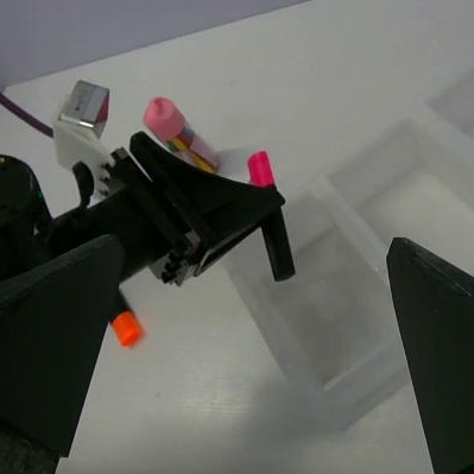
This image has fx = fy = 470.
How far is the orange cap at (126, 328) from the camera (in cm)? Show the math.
Actual size ≈ 3.7 cm
Edges: (118, 315), (135, 341)
Size in the image = sqrt((135 - 118)^2 + (341 - 315)^2) = 31 px
Distance = focal length * actual size / size in the image = 470 * 3.7 / 31 = 56.1 cm
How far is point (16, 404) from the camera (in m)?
0.091
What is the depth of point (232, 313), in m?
0.507
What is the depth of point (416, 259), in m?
0.122
